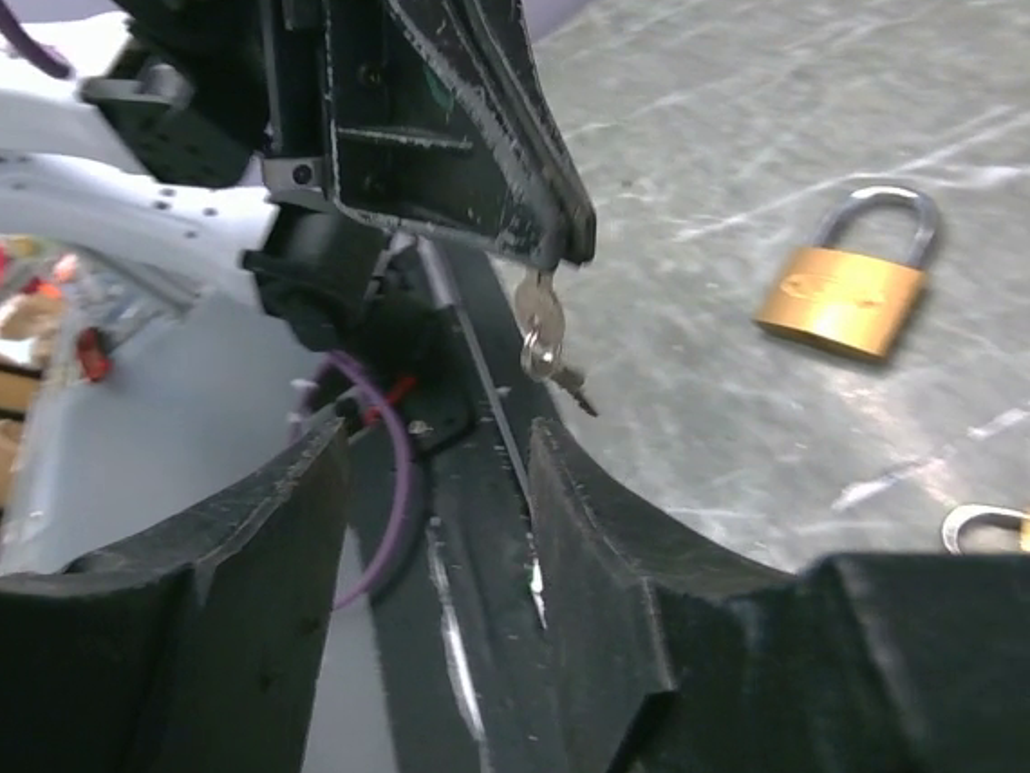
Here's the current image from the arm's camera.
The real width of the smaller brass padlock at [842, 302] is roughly 6 centimeters.
